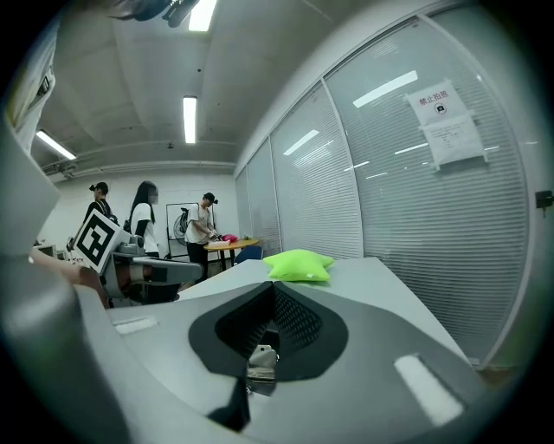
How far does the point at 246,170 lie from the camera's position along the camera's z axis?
8.666 ft

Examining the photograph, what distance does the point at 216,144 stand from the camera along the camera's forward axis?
2.73 meters

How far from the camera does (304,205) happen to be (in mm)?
1309

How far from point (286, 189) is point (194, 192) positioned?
2741 millimetres

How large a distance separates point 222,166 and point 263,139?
1779 millimetres

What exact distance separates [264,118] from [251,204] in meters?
1.54

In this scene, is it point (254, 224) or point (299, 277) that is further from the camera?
point (254, 224)

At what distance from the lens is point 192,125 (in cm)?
172.8

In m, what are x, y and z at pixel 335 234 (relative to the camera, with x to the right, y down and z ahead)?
(0.479, 0.118, 1.018)

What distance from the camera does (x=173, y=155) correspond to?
103.94 inches

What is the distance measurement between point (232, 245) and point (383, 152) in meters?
2.00

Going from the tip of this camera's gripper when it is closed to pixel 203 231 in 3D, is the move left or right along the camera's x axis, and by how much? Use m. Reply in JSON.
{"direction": "left", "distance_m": 1.136}

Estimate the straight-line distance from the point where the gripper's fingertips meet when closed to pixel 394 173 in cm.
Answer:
92.0

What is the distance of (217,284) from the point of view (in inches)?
24.85

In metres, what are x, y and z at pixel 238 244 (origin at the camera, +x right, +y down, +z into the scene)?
(-0.583, 0.376, 1.926)

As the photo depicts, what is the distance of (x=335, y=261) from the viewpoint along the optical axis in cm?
80.4

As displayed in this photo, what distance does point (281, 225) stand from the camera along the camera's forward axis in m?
1.69

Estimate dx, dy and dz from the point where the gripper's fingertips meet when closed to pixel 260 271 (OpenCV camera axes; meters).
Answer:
(-0.098, 0.270, 0.678)

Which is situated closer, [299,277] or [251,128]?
[299,277]

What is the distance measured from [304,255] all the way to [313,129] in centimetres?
114.6

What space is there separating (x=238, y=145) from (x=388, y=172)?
3.27 meters

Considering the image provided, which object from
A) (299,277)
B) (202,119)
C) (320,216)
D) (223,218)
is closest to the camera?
(299,277)

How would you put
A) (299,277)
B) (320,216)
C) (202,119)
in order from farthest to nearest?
1. (202,119)
2. (320,216)
3. (299,277)

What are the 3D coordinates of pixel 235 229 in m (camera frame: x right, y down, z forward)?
(-1.120, 0.250, 3.479)

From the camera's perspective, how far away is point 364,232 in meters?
0.81

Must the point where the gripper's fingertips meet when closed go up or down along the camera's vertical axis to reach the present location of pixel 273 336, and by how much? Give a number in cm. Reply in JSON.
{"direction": "down", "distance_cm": 20.3}

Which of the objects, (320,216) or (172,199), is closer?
(320,216)
